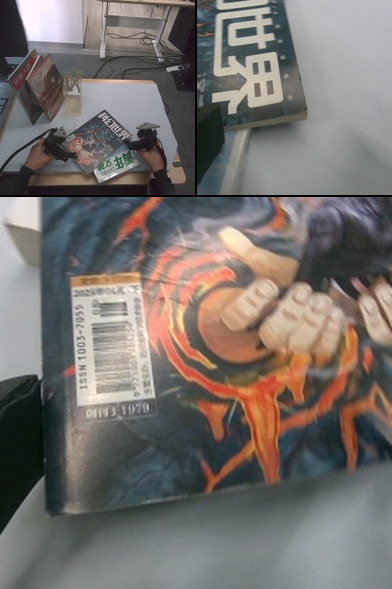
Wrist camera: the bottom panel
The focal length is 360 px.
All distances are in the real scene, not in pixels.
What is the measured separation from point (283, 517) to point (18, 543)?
7.8cm

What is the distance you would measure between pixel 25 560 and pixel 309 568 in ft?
0.270

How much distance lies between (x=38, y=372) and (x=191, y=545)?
7.4 cm

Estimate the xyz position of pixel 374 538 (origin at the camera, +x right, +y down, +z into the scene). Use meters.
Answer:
(0.056, 0.045, 0.109)

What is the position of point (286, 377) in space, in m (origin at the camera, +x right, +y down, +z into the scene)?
(0.024, -0.004, 0.094)

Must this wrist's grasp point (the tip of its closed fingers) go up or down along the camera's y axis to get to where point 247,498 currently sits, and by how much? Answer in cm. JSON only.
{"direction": "down", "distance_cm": 2.5}

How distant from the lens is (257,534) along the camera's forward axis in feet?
0.350

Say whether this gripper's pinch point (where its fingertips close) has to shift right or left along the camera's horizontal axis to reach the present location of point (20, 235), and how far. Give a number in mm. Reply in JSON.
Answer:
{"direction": "left", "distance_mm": 68}

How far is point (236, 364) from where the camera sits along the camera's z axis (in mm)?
93

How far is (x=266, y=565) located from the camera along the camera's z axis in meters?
0.104

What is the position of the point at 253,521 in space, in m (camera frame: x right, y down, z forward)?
(0.018, 0.039, 0.108)

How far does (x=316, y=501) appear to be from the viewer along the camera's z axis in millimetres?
111

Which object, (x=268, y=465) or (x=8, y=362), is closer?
(x=268, y=465)

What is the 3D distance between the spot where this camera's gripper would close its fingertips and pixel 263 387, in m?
0.024

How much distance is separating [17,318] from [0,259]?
0.088ft

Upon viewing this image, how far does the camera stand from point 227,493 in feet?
0.362

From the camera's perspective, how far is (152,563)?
102 millimetres

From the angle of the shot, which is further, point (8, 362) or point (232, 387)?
point (8, 362)

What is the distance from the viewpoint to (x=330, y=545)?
0.107 metres

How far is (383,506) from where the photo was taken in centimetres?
11.2

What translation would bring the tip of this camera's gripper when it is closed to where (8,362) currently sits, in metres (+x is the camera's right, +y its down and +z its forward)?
(-0.073, -0.017, 0.005)

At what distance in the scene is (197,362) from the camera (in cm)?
9.3

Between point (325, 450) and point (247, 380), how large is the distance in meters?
0.027

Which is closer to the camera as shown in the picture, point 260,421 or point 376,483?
point 260,421

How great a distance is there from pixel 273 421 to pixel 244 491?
32 millimetres
